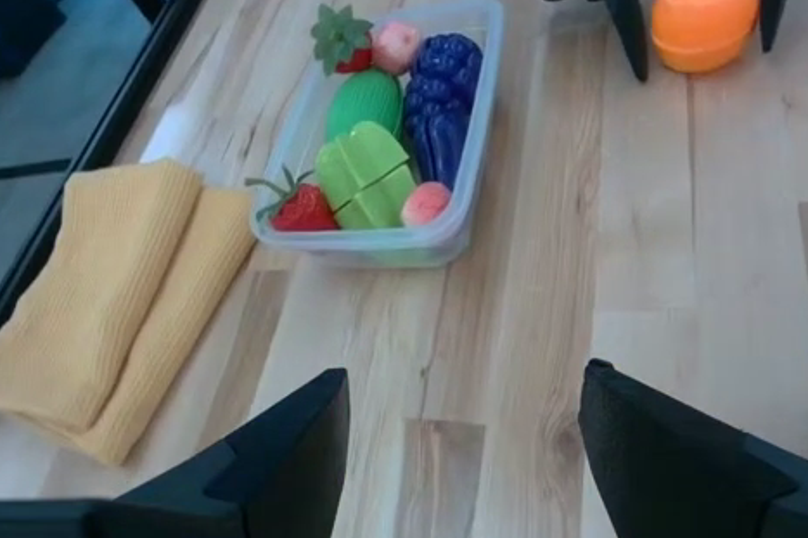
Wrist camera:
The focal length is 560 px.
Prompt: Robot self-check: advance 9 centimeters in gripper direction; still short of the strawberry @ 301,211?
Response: Yes.

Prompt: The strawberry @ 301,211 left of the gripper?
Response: Yes.

